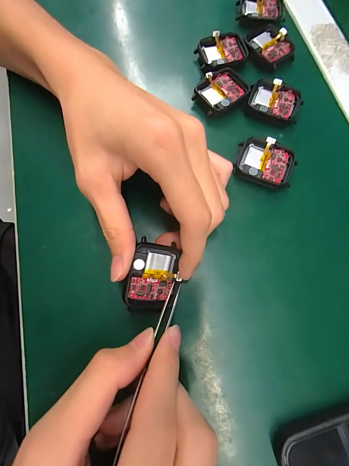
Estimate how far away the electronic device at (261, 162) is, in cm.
17.7
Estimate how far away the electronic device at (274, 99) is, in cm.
19.2
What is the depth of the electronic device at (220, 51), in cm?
20.7
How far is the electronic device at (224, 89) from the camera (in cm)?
19.4
